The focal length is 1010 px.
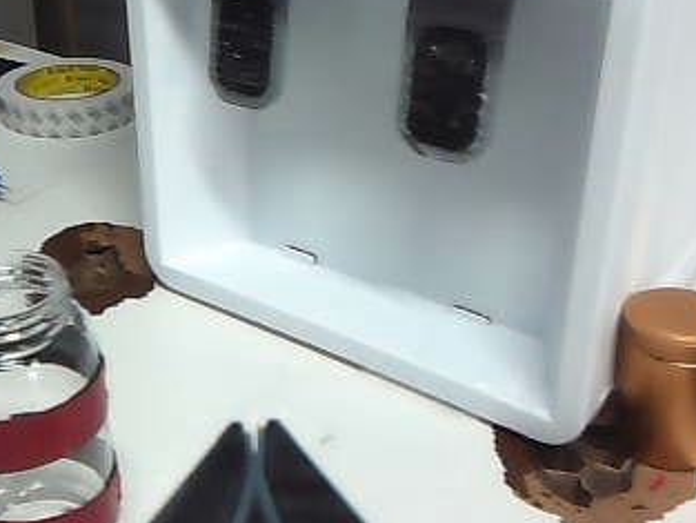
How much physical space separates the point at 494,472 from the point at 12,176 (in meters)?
0.39

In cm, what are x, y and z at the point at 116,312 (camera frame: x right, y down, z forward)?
(-12.0, 2.7, 52.2)

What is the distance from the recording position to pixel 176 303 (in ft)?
1.74

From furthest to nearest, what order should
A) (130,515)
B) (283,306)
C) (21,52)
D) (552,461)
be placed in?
(21,52), (283,306), (552,461), (130,515)

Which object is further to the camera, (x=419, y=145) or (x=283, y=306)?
(x=283, y=306)

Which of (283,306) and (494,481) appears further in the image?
(283,306)

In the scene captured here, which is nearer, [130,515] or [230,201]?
[130,515]

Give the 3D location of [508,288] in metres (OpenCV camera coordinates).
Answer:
(0.072, 0.012, 0.476)

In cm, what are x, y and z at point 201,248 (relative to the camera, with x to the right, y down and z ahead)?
(-7.9, -0.7, 54.0)

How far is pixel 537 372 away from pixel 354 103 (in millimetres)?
145

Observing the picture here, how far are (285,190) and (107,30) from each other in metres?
1.68

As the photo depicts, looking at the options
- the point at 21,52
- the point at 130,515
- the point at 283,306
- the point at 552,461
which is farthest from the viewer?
the point at 21,52

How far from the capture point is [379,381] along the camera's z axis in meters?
0.48

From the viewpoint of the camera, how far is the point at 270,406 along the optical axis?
18.17 inches

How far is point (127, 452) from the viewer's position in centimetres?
43.2

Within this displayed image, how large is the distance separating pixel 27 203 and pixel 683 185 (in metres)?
0.39

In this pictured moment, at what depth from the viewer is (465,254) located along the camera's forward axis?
0.48 m

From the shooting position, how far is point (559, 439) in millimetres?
438

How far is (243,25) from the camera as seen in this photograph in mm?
434

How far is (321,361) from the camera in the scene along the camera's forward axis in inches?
19.30

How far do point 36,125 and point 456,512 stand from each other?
447 mm

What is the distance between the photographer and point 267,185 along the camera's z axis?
20.78 inches

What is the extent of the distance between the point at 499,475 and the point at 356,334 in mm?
93
